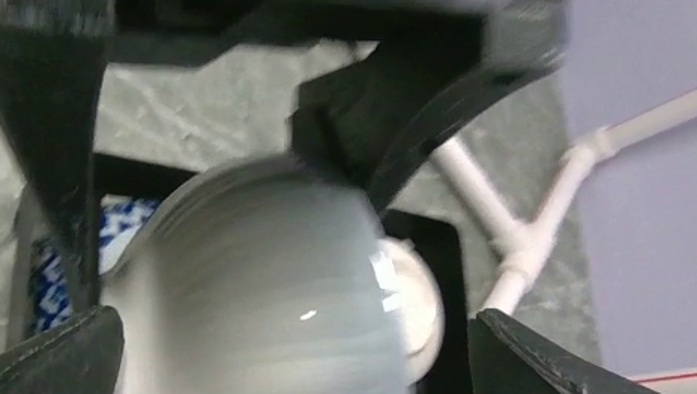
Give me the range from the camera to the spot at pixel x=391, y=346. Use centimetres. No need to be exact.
About 15 centimetres
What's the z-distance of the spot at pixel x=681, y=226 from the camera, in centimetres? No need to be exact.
About 64 centimetres
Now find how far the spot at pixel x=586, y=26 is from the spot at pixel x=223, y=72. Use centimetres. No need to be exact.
About 48 centimetres
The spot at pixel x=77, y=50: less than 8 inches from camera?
Yes
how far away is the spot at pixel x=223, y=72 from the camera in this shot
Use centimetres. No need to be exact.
About 48 centimetres
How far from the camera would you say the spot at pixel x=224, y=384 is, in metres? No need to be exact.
About 0.15 metres
